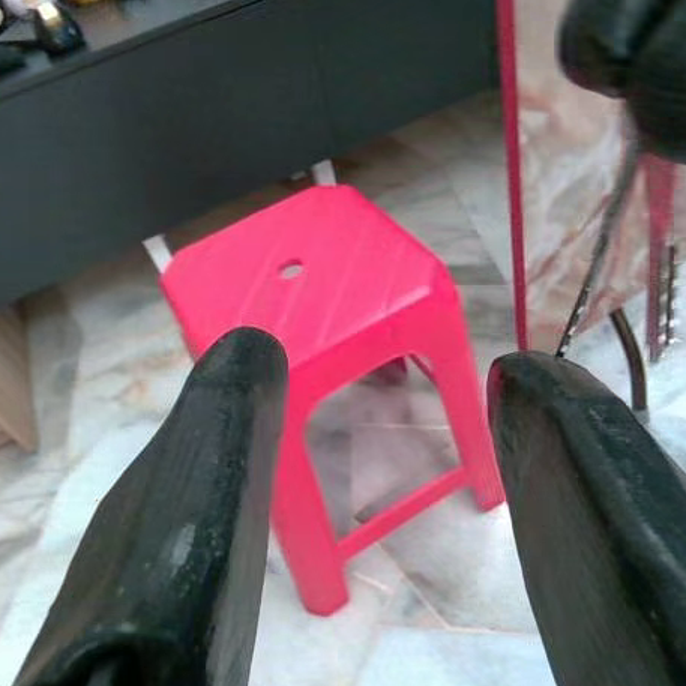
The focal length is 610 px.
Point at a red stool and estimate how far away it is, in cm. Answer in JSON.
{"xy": [308, 273], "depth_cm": 66.3}
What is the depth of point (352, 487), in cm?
97.4
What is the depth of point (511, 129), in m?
0.561
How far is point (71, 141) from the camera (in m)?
0.999
